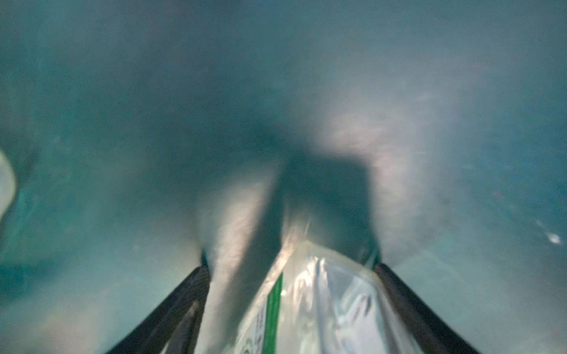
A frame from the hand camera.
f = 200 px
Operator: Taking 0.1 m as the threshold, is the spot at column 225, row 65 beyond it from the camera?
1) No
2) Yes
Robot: 1
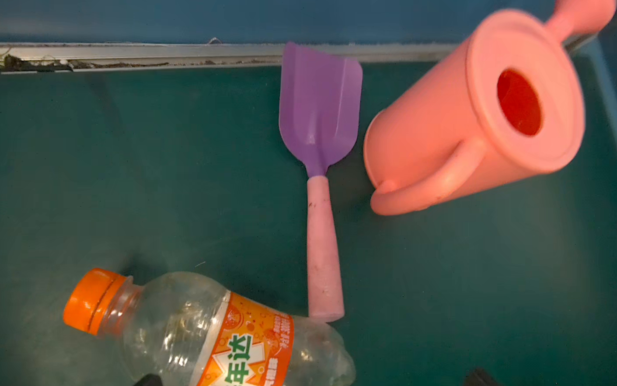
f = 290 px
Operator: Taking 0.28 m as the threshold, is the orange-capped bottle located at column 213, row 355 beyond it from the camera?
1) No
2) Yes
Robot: 1
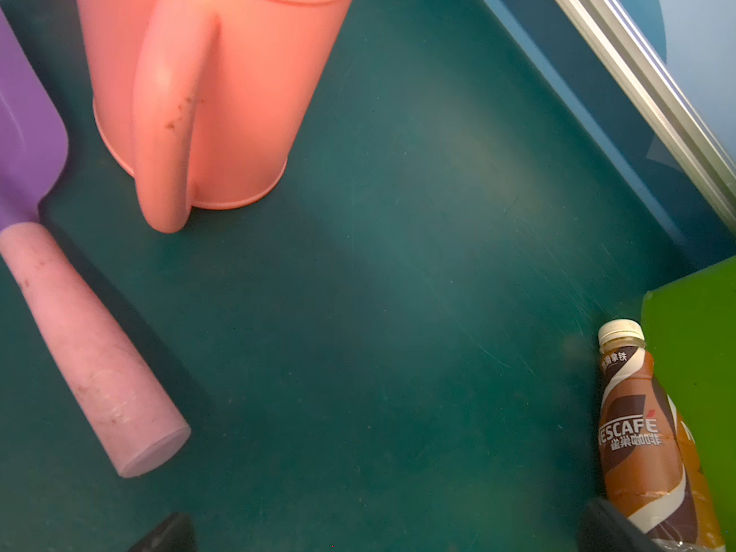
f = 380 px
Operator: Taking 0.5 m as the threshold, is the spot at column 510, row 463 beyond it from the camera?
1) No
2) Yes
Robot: 1
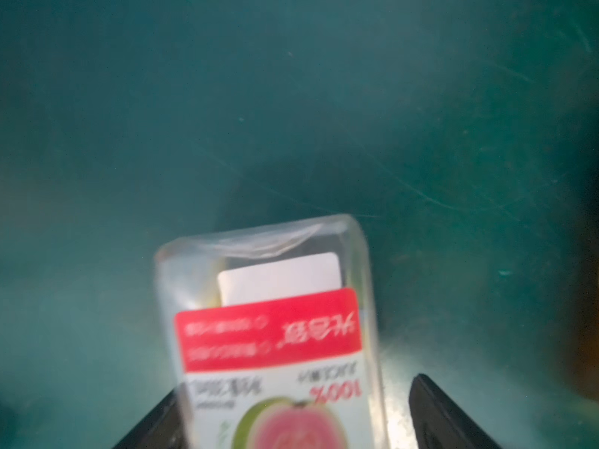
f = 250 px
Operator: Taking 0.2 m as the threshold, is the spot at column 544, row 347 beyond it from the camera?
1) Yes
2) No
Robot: 2
